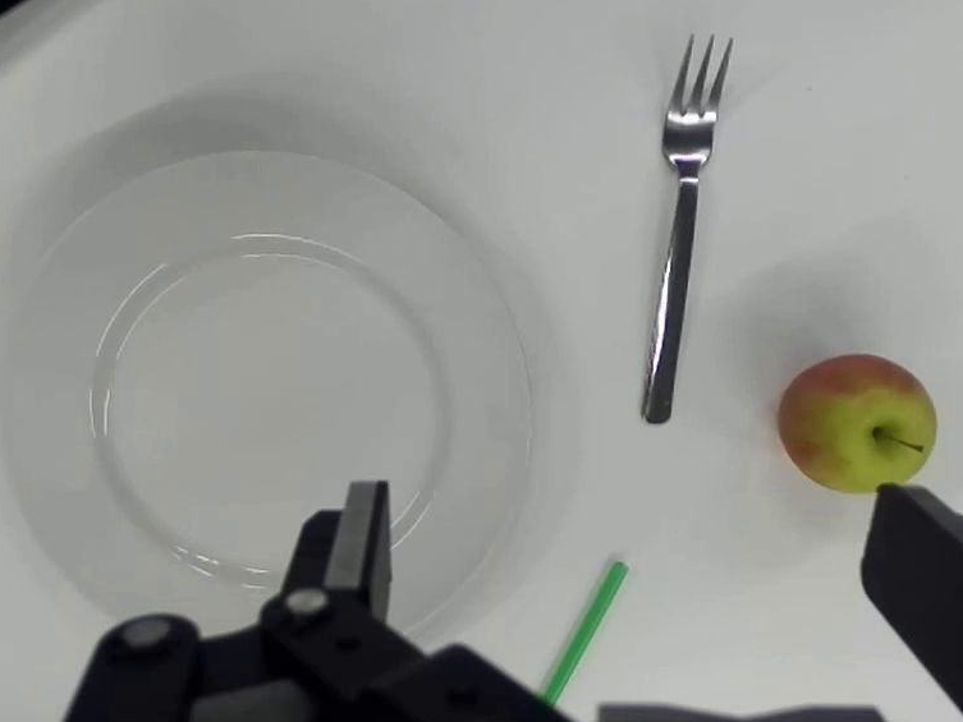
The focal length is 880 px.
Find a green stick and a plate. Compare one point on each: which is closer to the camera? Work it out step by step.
Green stick: at (563, 671), depth ≈ 48.5 cm
Plate: at (262, 348), depth ≈ 43.2 cm
Comparison: 43.2 < 48.5
Answer: plate
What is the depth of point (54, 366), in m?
0.417
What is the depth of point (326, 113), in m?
0.425
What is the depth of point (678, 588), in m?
0.482
